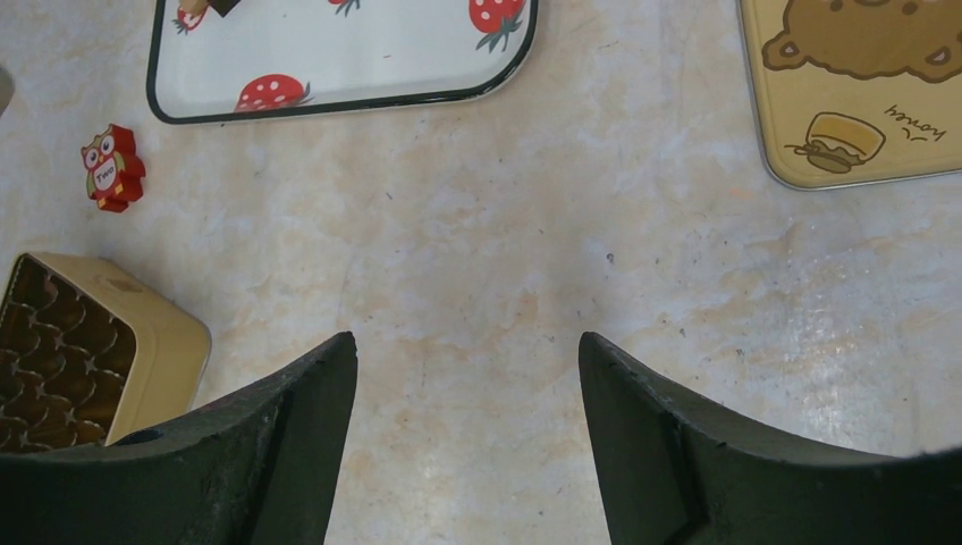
<question>Moving left or right — which one takes the gripper toward the tray at x=295, y=57?</question>
<answer>left</answer>
<question>Say right or left: which way should the red owl move to be centred horizontally in this photo?</question>
<answer>right</answer>
<question>Is 10 centimetres forward too short, in the sense that the gripper's fingertips would stop short of the tray at x=295, y=57? Write 1 for yes and 0 for no.</question>
<answer>1</answer>
<question>Picture-wise, does getting the red owl to the tray at x=295, y=57 require moving it down or up?</question>
<answer>up</answer>
